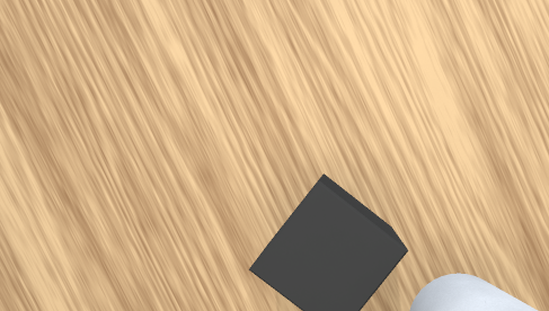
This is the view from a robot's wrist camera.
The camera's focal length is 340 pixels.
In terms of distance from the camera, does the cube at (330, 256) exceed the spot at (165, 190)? No.
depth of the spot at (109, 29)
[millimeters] 192 mm.
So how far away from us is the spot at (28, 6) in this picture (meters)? 0.20 m.
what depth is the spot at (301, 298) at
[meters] 0.13 m.
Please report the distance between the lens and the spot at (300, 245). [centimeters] 13 cm.
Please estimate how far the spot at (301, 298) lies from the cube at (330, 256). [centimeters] 2 cm.
